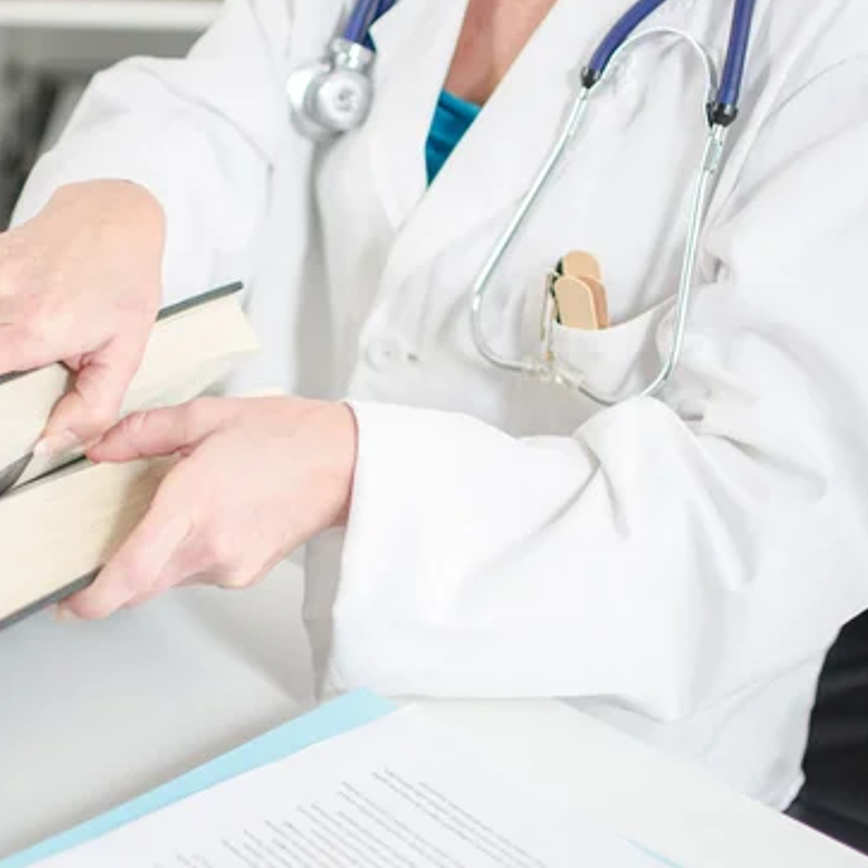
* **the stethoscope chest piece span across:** 4.2 cm
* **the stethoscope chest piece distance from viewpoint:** 99.6 cm
